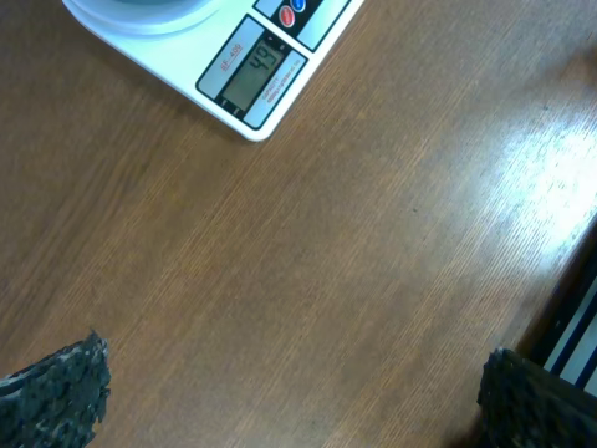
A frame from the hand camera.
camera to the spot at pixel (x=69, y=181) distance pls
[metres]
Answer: 0.300 metres
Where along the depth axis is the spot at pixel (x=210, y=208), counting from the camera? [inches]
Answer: 11.9 inches
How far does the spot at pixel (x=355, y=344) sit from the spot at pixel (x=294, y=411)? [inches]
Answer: 2.6 inches
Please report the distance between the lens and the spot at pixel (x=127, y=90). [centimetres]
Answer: 30.7 centimetres
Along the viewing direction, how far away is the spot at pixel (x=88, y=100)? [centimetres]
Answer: 30.6 centimetres
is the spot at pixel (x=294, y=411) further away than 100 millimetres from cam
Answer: Yes
